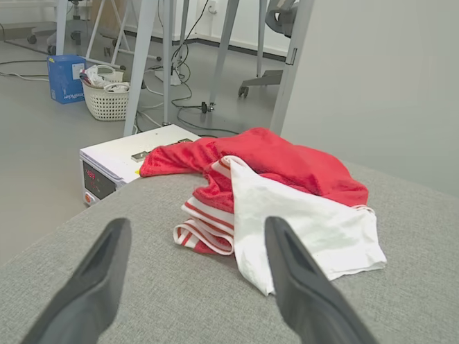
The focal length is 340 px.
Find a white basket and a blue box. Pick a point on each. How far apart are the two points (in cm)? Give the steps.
White basket: at (108, 103), depth ≈ 141.7 cm
Blue box: at (68, 63), depth ≈ 151.8 cm
Gap in the image plane ≈ 29.8 cm
Depth gap = 151.8 - 141.7 = 10.1 cm
Straight-line distance = √(gap in the image plane² + depth gap²) = √(29.8² + 10.1²) = 31.5 cm
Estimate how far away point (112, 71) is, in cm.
160.4
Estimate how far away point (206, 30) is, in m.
2.987
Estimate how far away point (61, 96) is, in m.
1.594
